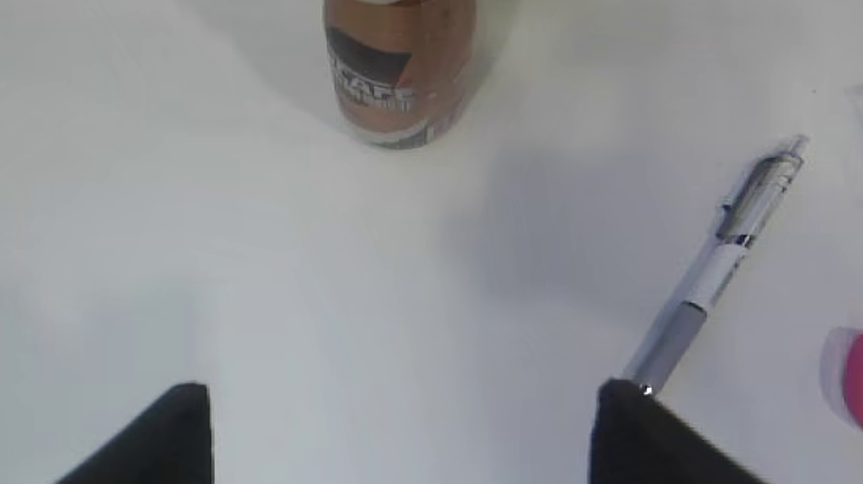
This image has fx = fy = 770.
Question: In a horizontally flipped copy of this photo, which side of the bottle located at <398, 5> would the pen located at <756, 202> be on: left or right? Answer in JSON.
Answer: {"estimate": "left"}

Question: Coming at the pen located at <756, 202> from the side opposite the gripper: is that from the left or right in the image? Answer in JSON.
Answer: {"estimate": "right"}

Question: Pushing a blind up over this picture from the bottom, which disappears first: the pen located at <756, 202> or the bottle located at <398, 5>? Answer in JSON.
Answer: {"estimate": "the pen"}

